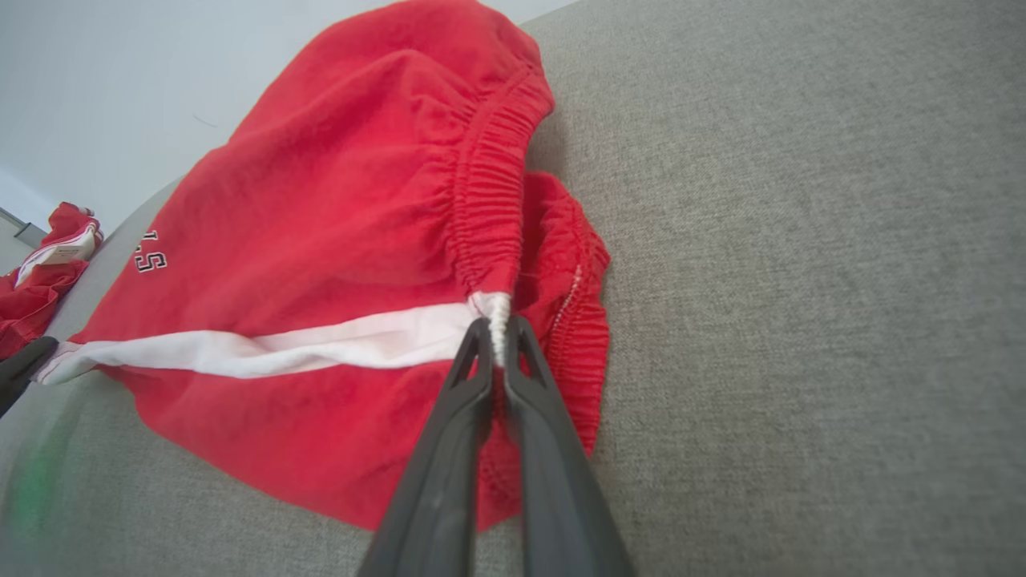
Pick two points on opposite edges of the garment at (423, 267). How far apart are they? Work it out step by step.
Real size: about 18.0 cm
Opposite edges: (259, 490), (551, 94)
Size in pixels = sqrt((551 - 259)^2 + (490 - 94)^2) = 492 px
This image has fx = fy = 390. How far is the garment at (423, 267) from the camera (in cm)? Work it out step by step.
Depth = focal length * real size / size in pixels = 390 * 18.0 / 492 = 14.3 cm
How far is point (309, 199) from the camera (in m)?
0.155
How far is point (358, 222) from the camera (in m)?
0.130
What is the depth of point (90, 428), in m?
0.211
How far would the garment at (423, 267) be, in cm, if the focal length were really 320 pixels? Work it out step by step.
Depth = focal length * real size / size in pixels = 320 * 18.0 / 492 = 11.7 cm
